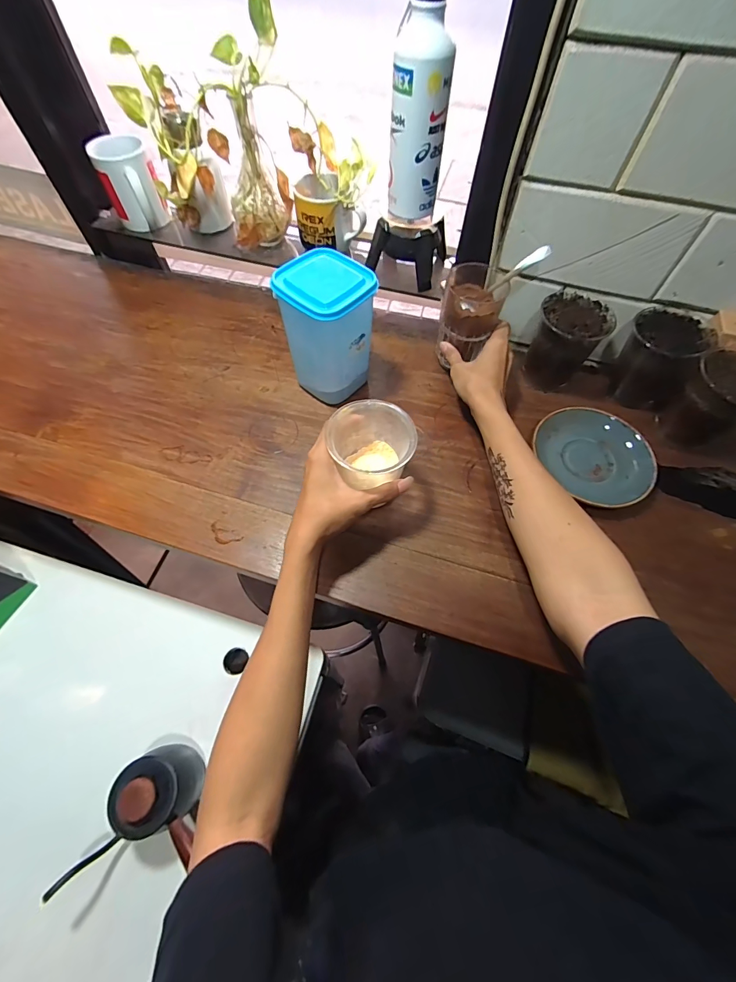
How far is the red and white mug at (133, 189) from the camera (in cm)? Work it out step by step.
Opposite edges: (107, 134), (155, 231)
True size ≈ 16.2 cm
Size in pixels = √((155 − 107)² + (231 − 134)²) = 108 px
Focal length ≈ 380 px
Depth = focal length × true size / size in pixels = 380 × 16.2 / 108 = 57.0 cm
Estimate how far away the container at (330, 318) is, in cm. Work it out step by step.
Opposite edges: (327, 248), (328, 405)
True size ≈ 19.6 cm
Size in pixels = √((328 − 327)² + (405 − 248)²) = 157 px
Depth = focal length × true size / size in pixels = 380 × 19.6 / 157 = 47.4 cm
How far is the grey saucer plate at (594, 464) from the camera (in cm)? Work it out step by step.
Opposite edges: (536, 457), (655, 457)
True size ≈ 14.8 cm
Size in pixels = 655 − 536 = 119 px
Depth = focal length × true size / size in pixels = 380 × 14.8 / 119 = 47.3 cm
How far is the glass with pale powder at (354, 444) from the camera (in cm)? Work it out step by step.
Opposite edges: (324, 443), (418, 443)
True size ≈ 10.0 cm
Size in pixels = 418 − 324 = 94 px
Depth = focal length × true size / size in pixels = 380 × 10.0 / 94 = 40.4 cm
